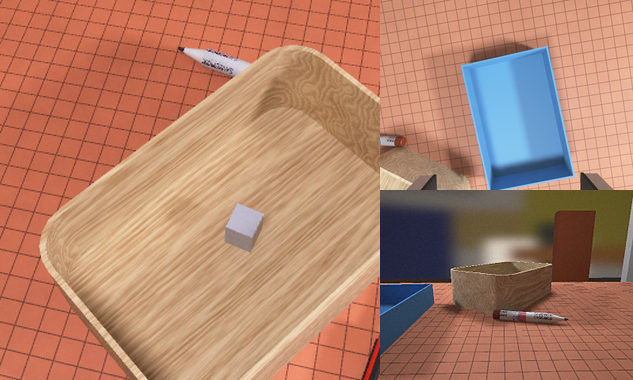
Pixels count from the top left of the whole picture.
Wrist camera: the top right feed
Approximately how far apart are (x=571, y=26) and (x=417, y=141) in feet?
1.117

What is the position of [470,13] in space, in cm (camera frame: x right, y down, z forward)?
(-6.3, -14.2, 33.7)

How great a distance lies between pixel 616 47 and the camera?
1.080 ft

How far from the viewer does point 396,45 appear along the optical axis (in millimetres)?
345

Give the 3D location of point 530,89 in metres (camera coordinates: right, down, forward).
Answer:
(0.042, -0.009, 0.335)

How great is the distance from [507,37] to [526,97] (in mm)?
110

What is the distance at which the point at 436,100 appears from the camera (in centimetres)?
34.6

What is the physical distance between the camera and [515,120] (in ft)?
1.109

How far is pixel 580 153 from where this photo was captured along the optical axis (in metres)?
0.339

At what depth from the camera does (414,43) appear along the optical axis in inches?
13.52

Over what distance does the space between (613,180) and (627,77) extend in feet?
0.595

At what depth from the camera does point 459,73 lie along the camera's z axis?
34.2cm

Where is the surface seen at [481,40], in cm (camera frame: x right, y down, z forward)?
(-4.4, -9.6, 33.8)

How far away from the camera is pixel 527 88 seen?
335 millimetres

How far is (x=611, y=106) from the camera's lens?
33.3cm

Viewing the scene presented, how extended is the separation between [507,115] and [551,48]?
139mm

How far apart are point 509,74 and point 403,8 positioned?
0.731 ft

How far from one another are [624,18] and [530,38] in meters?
0.161
